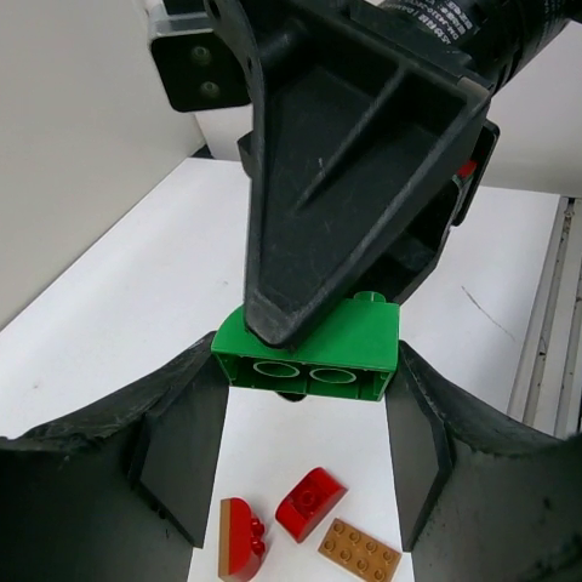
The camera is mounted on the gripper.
**Tell me whether the red-and-brown brick at [241, 537] is left or right of the orange-brown plate at [359, 552] in the image.**
left

**Which 3D move takes the red curved brick at [311, 503] to the red-and-brown brick at [241, 537], stated as camera left/right, up/down and forward/back distances?**
5.8 cm to the left, 2.1 cm down, 1.9 cm back

**In terms of width, is the red curved brick at [311, 503] smaller than 7 cm? Write 1 for yes and 0 for no.**
1

